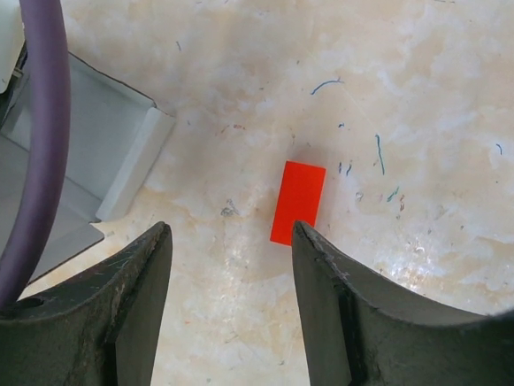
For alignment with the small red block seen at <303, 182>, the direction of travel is right.
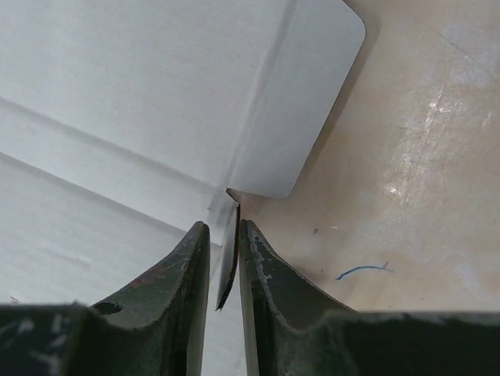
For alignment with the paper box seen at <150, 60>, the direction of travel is left.
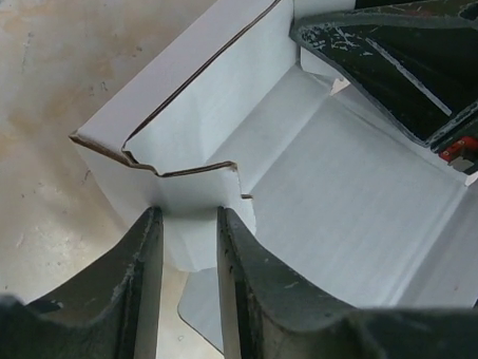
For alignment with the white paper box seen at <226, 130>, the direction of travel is right.
